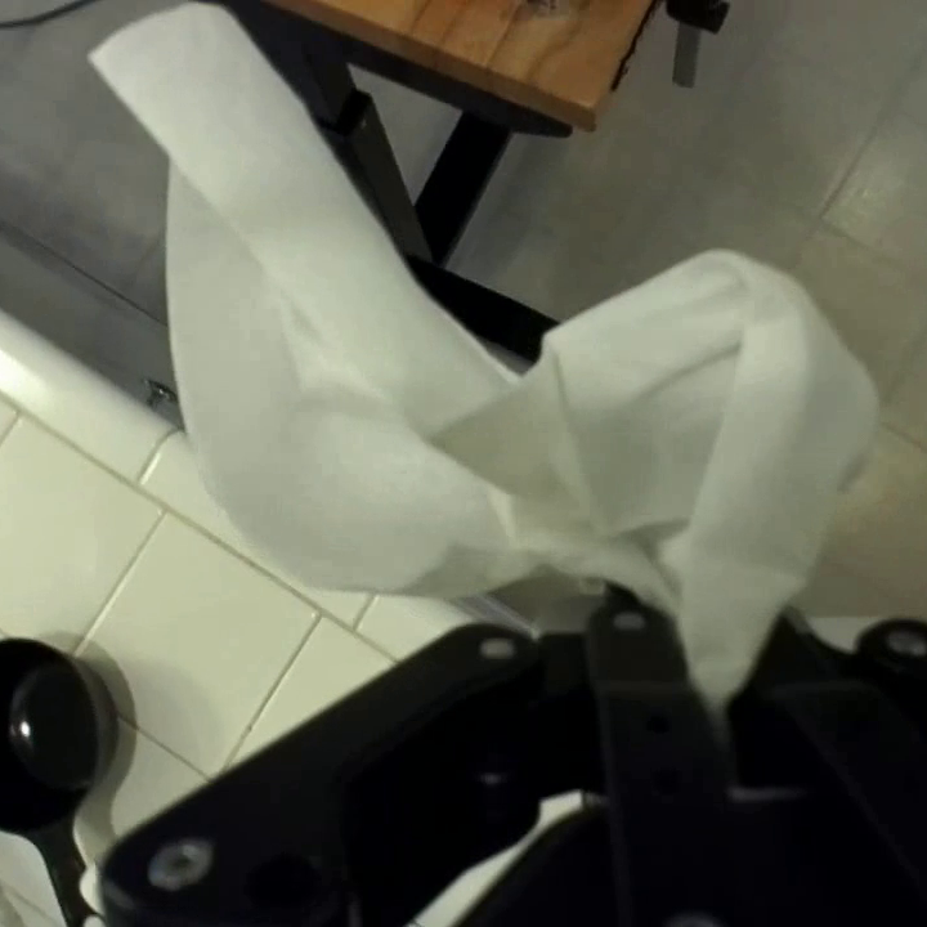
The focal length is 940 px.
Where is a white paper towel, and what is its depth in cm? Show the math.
Location: (429, 474)
Endpoints: (167, 249), (815, 556)
Size in the image = √((815 - 167)² + (556 - 249)²) = 717 px
Physical size ≈ 11.4 cm
Depth = focal length · physical size / size in the image = 940 · 11.4 / 717 = 14.9 cm
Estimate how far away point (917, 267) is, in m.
1.46
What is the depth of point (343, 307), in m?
0.15
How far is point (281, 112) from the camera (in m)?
0.15
